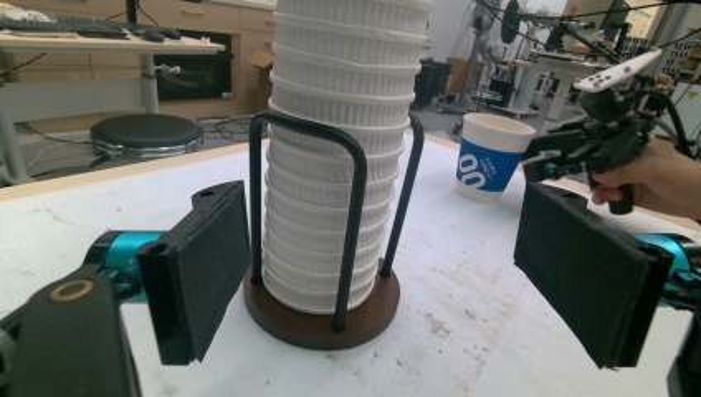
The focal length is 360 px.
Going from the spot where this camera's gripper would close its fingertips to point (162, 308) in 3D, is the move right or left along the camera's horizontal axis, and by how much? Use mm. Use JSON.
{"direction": "left", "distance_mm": 45}

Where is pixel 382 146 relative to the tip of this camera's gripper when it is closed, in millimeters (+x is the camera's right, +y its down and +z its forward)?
(7, -34, 68)

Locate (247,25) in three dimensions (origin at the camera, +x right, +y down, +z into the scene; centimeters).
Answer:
(-75.9, -126.4, 261.6)

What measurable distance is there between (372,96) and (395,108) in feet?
0.06

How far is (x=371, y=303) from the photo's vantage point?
0.23 meters

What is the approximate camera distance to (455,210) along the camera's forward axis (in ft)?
1.32

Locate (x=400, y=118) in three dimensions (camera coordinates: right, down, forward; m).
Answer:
(0.025, -0.041, 0.183)

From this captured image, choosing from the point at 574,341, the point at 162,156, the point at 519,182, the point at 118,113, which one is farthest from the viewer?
the point at 118,113

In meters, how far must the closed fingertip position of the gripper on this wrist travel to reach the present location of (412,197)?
0.31

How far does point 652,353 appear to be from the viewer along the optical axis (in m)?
0.24

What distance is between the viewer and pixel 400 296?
0.26 metres

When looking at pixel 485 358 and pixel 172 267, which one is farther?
pixel 485 358

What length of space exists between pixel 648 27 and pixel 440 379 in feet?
13.58

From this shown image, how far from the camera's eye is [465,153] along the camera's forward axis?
42.5 cm

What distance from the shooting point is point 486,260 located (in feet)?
1.05

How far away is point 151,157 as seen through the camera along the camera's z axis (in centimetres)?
103.0

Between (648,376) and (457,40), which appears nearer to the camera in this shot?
(648,376)

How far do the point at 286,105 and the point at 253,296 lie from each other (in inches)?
4.81

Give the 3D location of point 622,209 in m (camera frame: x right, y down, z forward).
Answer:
(0.310, 0.013, 0.405)

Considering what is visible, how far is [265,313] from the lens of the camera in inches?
8.46

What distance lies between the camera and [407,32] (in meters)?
0.16

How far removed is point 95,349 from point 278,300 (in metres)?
0.18

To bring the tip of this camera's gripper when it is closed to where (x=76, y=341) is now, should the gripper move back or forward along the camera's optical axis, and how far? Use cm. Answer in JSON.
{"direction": "back", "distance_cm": 6.4}

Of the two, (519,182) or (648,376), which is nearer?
(648,376)

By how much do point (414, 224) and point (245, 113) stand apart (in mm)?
2779

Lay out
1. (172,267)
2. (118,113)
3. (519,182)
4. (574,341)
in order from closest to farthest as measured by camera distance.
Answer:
(172,267) → (574,341) → (519,182) → (118,113)

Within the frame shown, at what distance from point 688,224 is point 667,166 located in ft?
0.63
